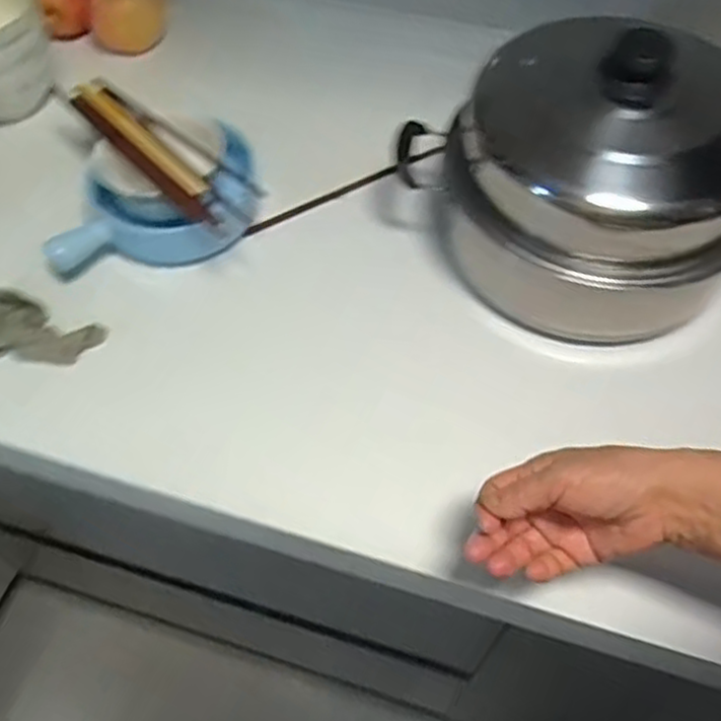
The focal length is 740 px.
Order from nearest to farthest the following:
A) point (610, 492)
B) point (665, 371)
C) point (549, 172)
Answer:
point (610, 492) → point (549, 172) → point (665, 371)

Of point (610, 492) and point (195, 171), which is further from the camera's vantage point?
point (195, 171)

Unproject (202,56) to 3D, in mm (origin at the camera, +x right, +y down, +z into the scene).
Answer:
(-185, -355, 860)

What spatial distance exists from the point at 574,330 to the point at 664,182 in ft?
0.472

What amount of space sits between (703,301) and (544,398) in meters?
0.149

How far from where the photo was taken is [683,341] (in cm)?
62.1

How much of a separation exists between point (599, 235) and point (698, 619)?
276 millimetres

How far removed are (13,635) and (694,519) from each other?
1309 mm

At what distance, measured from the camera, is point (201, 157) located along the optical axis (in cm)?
64.6

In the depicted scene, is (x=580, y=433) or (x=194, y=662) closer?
(x=580, y=433)

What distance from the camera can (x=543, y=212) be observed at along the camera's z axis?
543mm

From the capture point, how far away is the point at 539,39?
24.43 inches

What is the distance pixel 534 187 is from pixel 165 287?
0.337 meters

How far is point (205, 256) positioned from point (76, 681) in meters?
1.100

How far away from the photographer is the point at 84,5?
80.3 centimetres

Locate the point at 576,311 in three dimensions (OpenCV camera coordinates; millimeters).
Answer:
(178, -40, 611)

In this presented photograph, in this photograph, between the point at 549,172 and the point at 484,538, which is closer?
the point at 484,538

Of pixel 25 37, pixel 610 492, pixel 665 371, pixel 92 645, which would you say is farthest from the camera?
pixel 92 645

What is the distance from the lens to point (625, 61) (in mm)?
536

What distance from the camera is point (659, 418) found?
0.639m

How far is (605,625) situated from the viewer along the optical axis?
0.506 meters

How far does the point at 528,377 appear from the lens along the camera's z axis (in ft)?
2.108

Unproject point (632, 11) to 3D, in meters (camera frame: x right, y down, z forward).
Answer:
(0.385, -0.495, 1.042)
